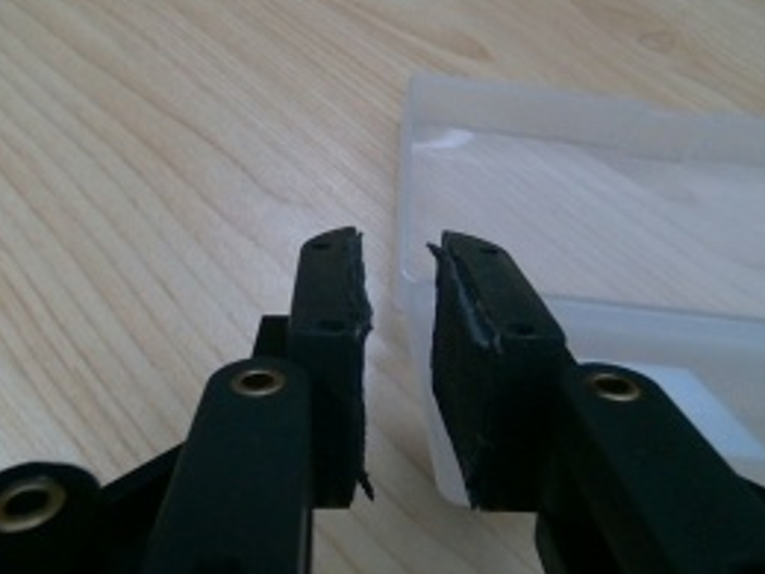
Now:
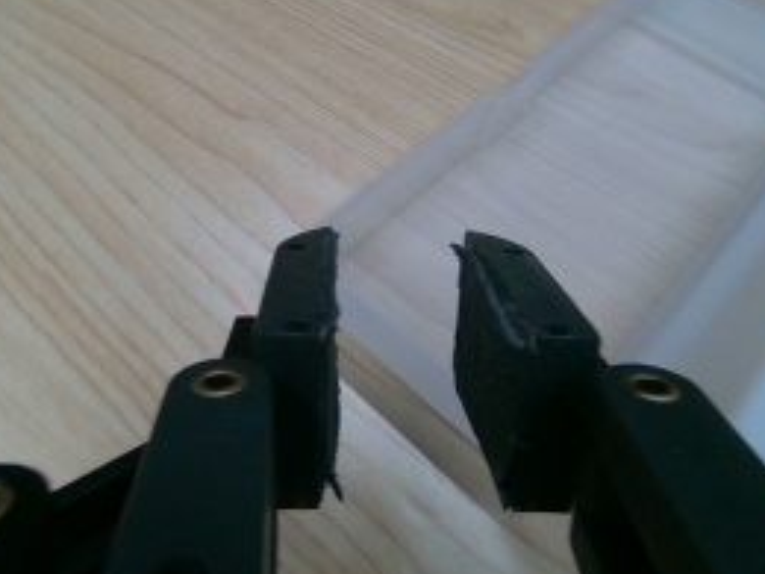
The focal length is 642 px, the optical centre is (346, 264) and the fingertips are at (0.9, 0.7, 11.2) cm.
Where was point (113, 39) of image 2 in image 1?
[152, 97]
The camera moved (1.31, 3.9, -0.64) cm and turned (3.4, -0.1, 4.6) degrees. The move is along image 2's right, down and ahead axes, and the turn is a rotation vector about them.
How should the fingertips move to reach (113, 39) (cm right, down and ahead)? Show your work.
Same point in image 1: (152, 97)
Lens distortion: small
Corrected for the turn = (152, 97) rotated by (-3.4, 0.1, -4.6) degrees = (145, 153)
Shift in y = 153 - 39 = 114 px
Pixels from centre = 153 - 264 = -111 px
Depth = (focal length * move down - pixels from centre * move ahead) / shift = (642 * 3.9 - (-111) * (-0.64)) / 114 = (2503.8 - 71.04) / 114 = 2432.76 / 114 = 21.3 cm
Right of the camera = (x - centre x) * depth / focal length = (113 - 346) * 21.3 / 642 = -7.7 cm
Down from the camera = (y - centre y) * depth / focal length = (39 - 264) * 21.3 / 642 = -7.5 cm
Offset = (right, down, depth) - fingertips = (-7.7, -7.5, 21.3) - (0.9, 0.7, 11.2) = (-8.6, -8.2, 10.1) cm
If I closed now, would that point be between the fingertips? no
